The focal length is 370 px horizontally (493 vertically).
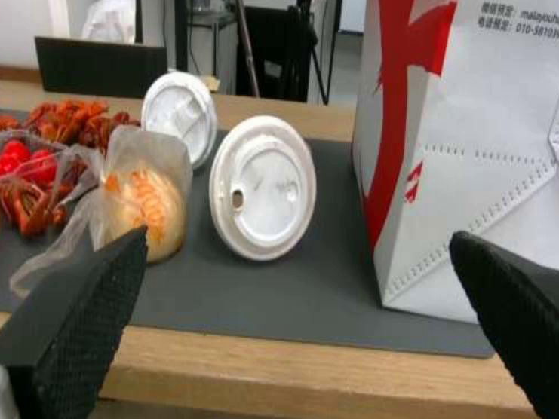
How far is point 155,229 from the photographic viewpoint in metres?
0.28

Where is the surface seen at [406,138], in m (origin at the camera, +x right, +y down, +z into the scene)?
(0.085, -0.035, 0.247)

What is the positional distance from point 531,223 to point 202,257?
0.24 m

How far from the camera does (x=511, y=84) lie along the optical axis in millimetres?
218

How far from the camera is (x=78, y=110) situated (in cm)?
50.3

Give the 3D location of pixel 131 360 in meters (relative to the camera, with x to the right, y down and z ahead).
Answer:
(-0.090, 0.069, 0.216)

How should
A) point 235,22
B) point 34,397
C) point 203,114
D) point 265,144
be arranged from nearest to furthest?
point 34,397 < point 265,144 < point 203,114 < point 235,22

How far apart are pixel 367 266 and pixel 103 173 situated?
223 mm

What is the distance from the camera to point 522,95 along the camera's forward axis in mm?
219

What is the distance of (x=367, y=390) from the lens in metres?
0.21

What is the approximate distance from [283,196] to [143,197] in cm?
11.1

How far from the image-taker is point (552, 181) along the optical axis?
0.23m

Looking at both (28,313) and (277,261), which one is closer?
(28,313)

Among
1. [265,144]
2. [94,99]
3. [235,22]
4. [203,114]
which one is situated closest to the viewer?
[265,144]

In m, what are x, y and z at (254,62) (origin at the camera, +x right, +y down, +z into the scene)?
(-0.190, -0.825, 2.756)

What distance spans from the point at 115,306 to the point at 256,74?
2.80 m

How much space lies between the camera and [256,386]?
0.21 metres

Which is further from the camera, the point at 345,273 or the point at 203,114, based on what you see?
the point at 203,114

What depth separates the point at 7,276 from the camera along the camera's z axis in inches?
10.46

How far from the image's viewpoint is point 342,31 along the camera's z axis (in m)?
2.56

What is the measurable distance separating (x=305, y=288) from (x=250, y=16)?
2.64 metres

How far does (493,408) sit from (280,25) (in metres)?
2.67

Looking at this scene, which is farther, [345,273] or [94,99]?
[94,99]
